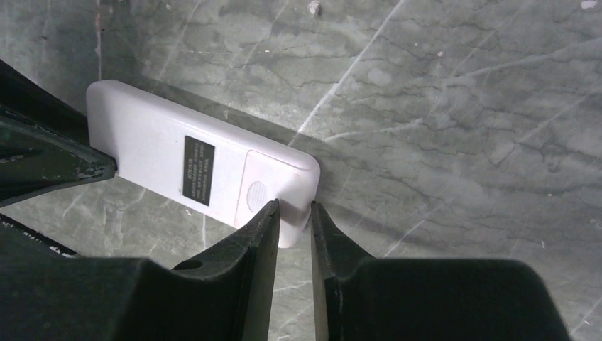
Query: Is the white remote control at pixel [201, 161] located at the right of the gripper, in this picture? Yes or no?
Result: no
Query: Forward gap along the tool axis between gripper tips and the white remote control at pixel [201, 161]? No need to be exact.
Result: ~0.02m
